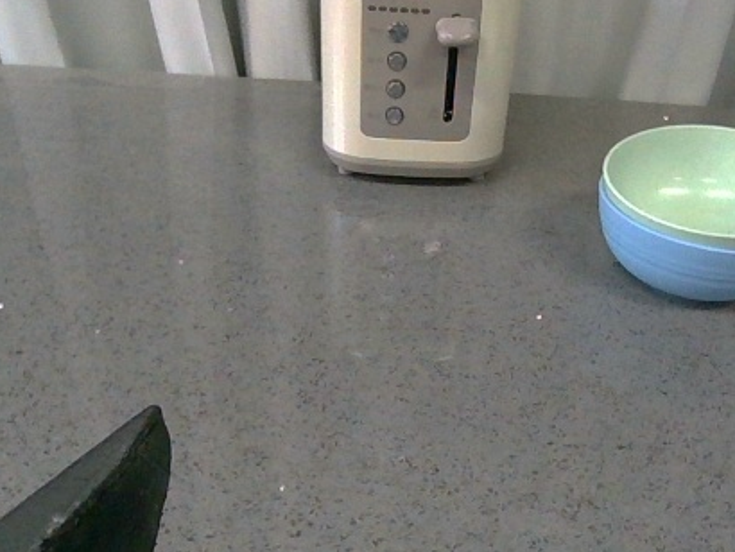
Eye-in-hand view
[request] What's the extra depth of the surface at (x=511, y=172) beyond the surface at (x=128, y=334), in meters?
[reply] 0.195 m
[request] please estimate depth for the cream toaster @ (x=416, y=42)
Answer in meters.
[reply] 0.508 m
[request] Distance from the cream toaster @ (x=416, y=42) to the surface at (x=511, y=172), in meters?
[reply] 0.154 m
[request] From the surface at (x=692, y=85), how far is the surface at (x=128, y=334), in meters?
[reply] 0.642 m
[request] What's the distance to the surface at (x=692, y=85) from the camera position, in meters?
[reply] 0.756 m
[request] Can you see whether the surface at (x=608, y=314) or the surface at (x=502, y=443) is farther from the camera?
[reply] The surface at (x=608, y=314)
